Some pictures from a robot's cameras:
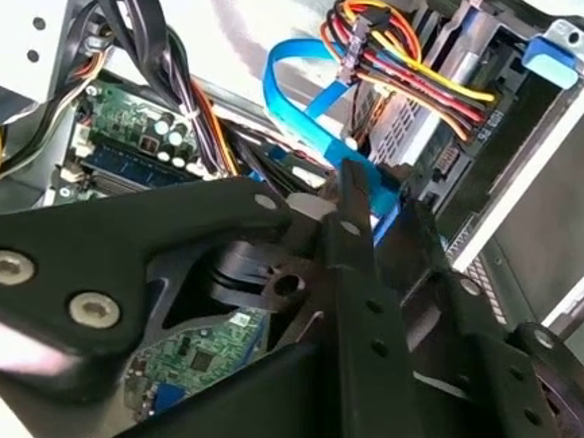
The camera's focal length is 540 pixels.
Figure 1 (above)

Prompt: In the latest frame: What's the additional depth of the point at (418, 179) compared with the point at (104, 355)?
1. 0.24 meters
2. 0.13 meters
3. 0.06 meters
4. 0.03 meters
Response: 2.

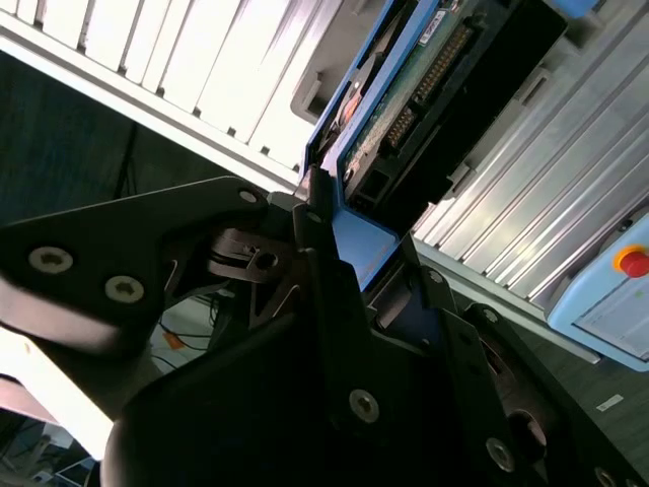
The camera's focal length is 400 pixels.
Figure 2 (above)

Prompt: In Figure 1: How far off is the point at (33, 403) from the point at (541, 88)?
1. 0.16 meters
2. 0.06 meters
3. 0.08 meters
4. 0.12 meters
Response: 1.

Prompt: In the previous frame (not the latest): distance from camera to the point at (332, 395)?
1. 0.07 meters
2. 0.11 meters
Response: 1.

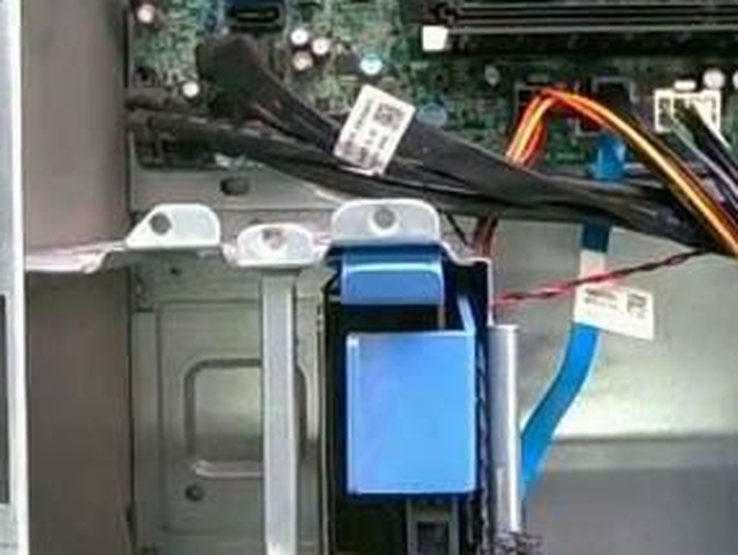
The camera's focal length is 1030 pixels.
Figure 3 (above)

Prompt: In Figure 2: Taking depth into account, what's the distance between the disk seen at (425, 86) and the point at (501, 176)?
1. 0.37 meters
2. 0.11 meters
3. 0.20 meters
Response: 1.

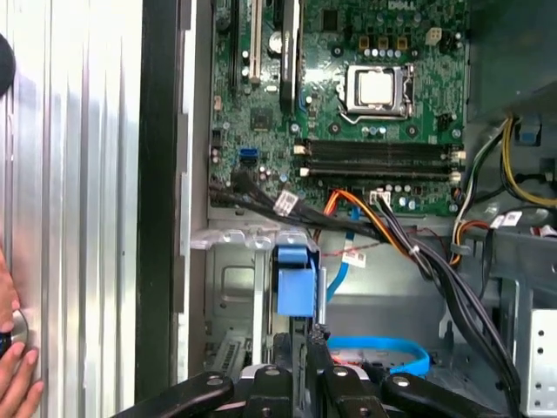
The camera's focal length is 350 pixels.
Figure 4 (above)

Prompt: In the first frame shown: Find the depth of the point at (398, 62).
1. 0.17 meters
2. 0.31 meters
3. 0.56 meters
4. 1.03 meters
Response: 1.

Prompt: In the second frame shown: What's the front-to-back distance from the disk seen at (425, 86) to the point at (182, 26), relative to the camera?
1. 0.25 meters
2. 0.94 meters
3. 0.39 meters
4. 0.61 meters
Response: 1.

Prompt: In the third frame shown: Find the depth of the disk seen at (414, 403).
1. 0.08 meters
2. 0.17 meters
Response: 2.

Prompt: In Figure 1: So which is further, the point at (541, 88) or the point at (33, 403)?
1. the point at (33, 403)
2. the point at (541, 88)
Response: 2.

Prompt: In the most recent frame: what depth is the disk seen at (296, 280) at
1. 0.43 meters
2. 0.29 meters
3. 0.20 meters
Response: 3.

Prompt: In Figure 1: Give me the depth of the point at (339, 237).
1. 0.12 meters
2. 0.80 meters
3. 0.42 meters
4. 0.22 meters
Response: 1.

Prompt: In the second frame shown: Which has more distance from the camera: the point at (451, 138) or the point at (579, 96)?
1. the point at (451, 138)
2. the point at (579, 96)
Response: 2.

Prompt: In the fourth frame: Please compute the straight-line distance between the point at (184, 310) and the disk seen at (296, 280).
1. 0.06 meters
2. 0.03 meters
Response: 1.

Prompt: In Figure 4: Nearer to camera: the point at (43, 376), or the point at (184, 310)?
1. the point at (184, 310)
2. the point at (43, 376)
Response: 1.

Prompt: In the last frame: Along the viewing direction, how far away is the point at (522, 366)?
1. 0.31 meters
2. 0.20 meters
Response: 2.

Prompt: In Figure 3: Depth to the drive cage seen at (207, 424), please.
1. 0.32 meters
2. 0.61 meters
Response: 1.

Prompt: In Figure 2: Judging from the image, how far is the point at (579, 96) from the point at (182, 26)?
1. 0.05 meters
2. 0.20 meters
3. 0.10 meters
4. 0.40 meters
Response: 4.

